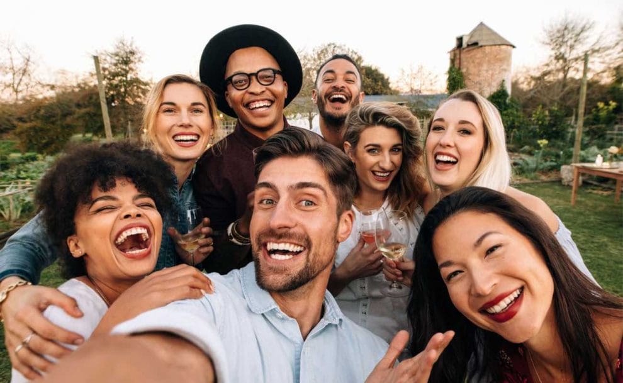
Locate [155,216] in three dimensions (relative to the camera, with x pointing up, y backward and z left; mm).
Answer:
(-159, -2266, 1008)

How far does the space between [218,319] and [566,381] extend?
78.6 inches

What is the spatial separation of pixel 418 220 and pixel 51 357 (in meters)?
2.82

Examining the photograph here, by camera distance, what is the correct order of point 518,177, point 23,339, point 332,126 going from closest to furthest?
point 23,339 < point 332,126 < point 518,177

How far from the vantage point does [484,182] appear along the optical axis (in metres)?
2.96

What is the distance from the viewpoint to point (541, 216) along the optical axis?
2.67 metres

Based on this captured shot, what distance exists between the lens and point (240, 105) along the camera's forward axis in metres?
3.30

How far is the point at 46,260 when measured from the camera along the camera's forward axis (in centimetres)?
239

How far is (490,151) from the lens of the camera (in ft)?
9.82

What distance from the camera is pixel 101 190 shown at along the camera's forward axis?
7.11 feet

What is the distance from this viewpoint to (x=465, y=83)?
34531 millimetres

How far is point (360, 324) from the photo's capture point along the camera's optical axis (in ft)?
9.46

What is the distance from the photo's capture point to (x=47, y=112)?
14062 millimetres

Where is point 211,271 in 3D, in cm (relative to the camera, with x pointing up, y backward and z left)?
(-72, -315, 90)

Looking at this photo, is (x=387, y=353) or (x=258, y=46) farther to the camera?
(x=258, y=46)

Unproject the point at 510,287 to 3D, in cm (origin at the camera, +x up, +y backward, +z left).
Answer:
(-49, -179, -102)

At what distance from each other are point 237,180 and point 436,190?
6.36 ft

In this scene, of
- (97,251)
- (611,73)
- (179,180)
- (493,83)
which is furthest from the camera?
(493,83)

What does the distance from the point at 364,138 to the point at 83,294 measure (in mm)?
2482

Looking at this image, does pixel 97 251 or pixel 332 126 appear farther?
pixel 332 126

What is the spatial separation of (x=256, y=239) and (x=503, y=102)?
29067mm

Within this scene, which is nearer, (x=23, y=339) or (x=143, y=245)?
(x=23, y=339)

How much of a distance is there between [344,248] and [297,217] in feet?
3.86
